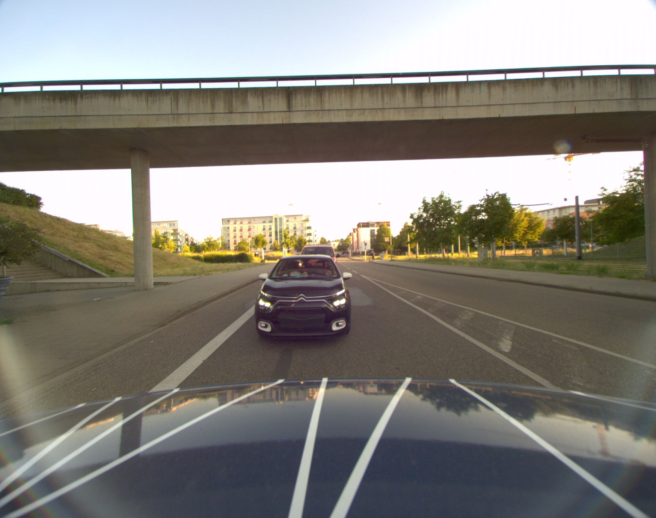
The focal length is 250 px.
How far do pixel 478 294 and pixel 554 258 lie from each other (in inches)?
1016

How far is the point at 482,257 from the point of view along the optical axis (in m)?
25.4

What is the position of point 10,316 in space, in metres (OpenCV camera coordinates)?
(-8.71, 1.56, 6.74)

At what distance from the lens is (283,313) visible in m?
3.72

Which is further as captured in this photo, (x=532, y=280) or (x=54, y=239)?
(x=54, y=239)

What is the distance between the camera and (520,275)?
1371 centimetres

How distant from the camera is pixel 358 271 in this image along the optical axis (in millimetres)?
19442

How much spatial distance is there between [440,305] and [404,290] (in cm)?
276

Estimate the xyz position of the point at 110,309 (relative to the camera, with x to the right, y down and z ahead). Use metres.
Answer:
(-6.18, 1.43, 6.99)

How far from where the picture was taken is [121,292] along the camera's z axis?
1025 cm

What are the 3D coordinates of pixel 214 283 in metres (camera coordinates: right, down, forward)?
(-5.53, 1.21, 12.01)

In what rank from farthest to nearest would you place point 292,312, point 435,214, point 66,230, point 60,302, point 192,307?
1. point 435,214
2. point 66,230
3. point 60,302
4. point 192,307
5. point 292,312

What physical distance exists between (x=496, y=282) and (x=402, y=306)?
7980mm

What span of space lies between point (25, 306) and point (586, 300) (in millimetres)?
18106

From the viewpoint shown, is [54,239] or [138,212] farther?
[54,239]

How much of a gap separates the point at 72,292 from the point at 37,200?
54.5 feet

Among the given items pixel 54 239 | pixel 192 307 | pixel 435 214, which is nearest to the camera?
pixel 192 307

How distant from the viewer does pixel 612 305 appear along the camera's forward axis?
715cm

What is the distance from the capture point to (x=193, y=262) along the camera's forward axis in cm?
2948

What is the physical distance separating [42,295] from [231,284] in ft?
26.5

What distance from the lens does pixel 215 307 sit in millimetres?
7572

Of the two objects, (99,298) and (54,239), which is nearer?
(99,298)

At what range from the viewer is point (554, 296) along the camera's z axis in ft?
28.7
